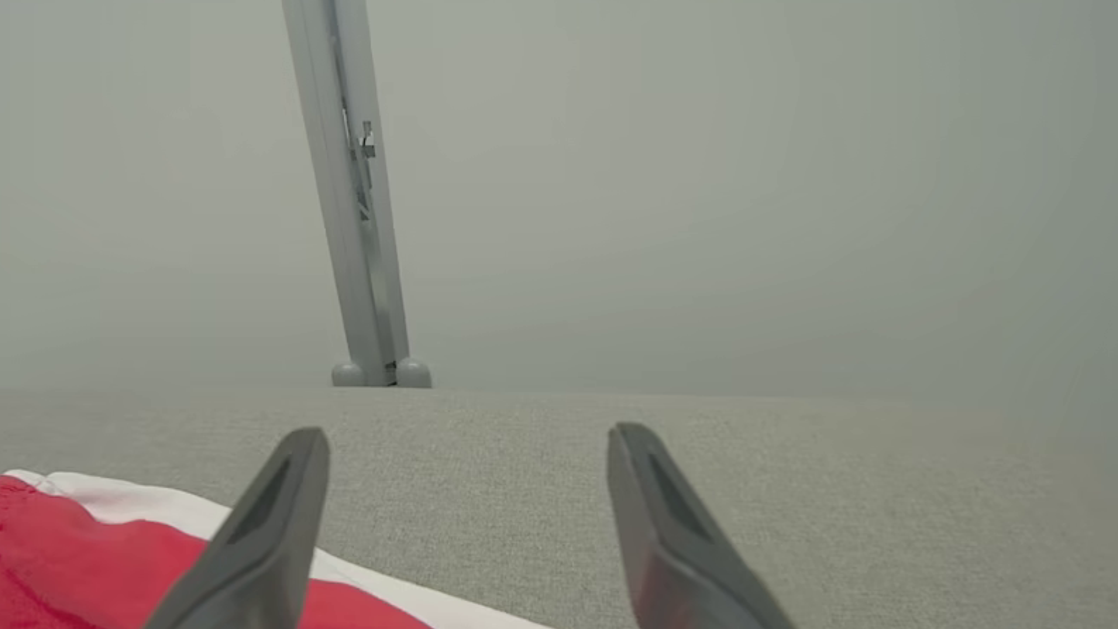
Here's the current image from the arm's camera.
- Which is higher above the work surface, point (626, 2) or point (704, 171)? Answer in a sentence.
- Point (626, 2) is higher.
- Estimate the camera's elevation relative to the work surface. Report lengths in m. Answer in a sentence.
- The camera is at 0.230 metres.
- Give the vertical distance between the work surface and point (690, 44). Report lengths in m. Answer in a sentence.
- Its height is 0.200 metres.
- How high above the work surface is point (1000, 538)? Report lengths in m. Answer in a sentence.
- Its height is 0.000 metres.
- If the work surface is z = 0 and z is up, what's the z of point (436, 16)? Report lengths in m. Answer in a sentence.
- It's 0.234 metres up.
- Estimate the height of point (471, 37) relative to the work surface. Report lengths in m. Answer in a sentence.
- It's 0.215 metres up.
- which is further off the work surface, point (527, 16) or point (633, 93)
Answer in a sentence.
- Point (527, 16) is higher.
